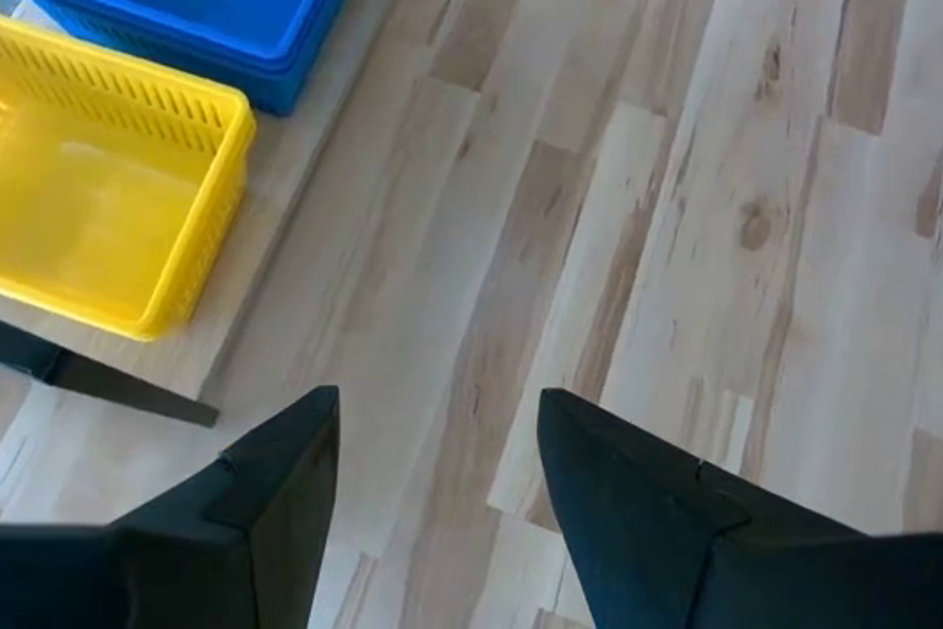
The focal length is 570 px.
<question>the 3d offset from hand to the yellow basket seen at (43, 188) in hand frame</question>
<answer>Left: 20.5cm, up: 1.5cm, forward: 21.8cm</answer>
